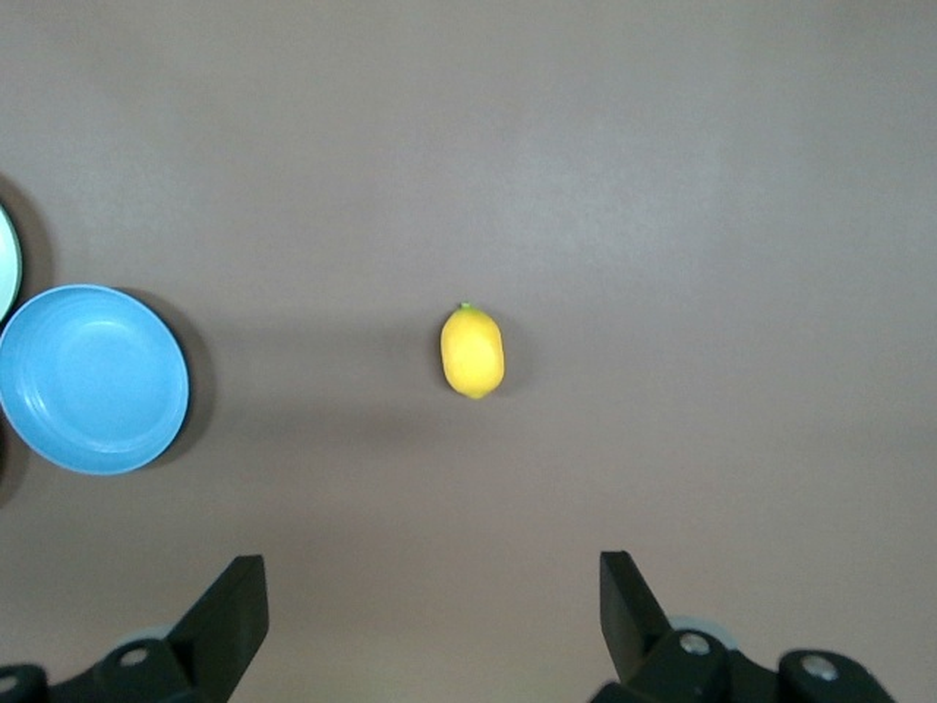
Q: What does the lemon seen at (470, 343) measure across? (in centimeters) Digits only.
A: 5.5
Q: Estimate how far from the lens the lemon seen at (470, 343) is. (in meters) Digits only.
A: 0.522
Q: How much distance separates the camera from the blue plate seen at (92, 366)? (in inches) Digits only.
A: 23.0
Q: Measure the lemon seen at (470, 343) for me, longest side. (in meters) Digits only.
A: 0.091
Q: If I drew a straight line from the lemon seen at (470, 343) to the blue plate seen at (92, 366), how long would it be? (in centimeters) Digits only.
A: 39.9
